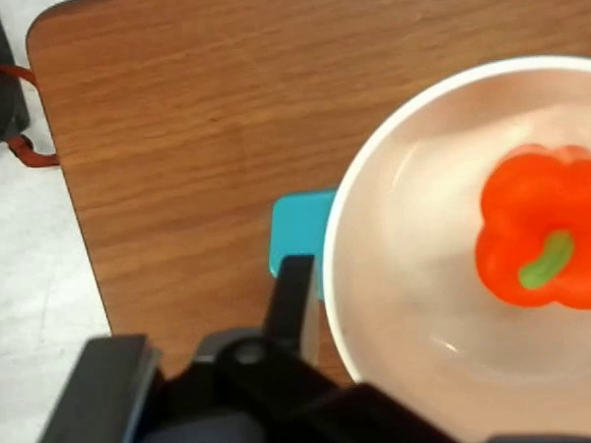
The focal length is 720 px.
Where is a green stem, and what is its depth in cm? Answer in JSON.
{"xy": [547, 261], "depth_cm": 19.4}
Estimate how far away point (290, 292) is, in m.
0.137
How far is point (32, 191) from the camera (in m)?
1.160
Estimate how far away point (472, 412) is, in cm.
23.8
